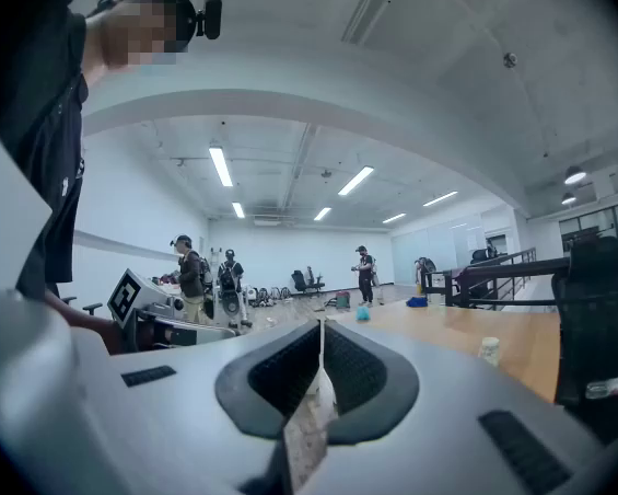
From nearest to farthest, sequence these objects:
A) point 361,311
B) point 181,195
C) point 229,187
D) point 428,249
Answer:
point 361,311 → point 181,195 → point 229,187 → point 428,249

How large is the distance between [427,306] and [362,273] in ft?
9.747

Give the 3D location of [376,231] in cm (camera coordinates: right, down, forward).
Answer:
(333.0, -76.6, 767.6)

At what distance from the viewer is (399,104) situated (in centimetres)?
113.7

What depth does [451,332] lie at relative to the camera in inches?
23.32

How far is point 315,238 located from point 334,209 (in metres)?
1.437

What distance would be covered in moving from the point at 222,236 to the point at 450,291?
6828mm

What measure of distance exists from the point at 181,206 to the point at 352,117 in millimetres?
4587

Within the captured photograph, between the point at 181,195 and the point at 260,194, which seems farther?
the point at 260,194

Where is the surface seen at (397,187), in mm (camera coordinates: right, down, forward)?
(2984, -2006, 4915)

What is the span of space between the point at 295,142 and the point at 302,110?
87.15 inches

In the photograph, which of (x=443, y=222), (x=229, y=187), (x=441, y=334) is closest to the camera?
(x=441, y=334)

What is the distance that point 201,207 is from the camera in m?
4.954

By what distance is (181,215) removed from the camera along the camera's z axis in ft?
12.316

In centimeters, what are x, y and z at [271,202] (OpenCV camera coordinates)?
(-131.4, -158.1, 559.9)

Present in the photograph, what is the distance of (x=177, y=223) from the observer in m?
3.630

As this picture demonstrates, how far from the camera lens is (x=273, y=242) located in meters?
6.572

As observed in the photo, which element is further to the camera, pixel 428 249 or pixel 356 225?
pixel 356 225

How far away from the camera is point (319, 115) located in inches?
39.82

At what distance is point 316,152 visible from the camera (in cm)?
334.9

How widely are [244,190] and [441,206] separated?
687.5 centimetres

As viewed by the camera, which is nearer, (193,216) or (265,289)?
(193,216)

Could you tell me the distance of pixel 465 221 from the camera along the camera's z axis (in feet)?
13.533
